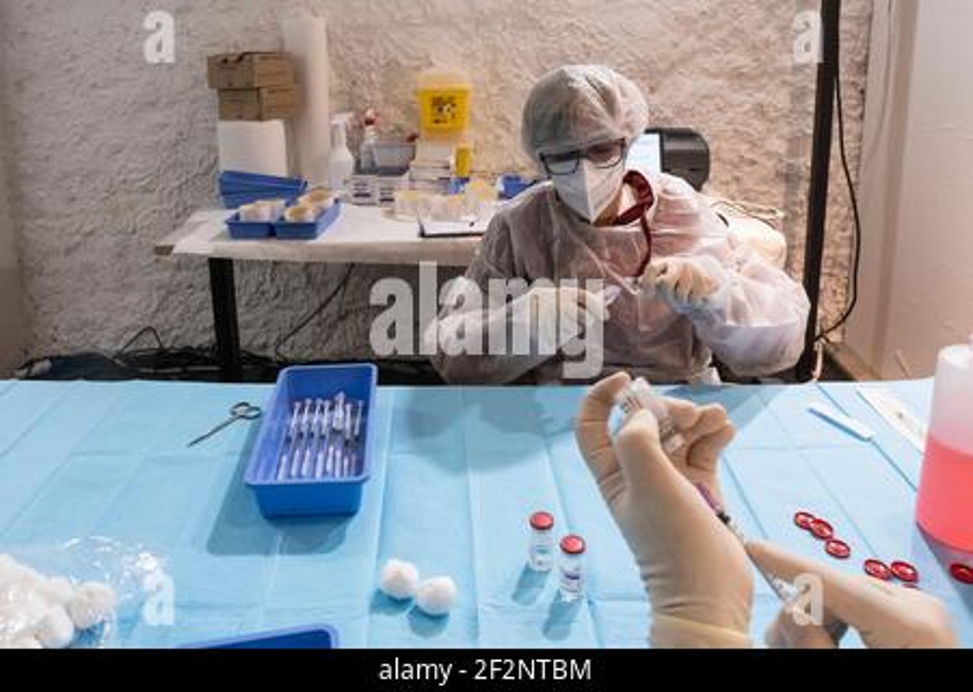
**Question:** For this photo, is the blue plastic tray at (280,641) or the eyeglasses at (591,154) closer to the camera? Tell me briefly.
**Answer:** Looks like the blue plastic tray.

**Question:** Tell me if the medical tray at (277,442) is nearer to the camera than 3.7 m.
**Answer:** yes

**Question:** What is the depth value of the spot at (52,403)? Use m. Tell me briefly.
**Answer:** Roughly 1.94 m from the viewpoint.

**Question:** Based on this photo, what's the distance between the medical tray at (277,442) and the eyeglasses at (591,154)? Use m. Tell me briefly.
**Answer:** approx 0.70 m

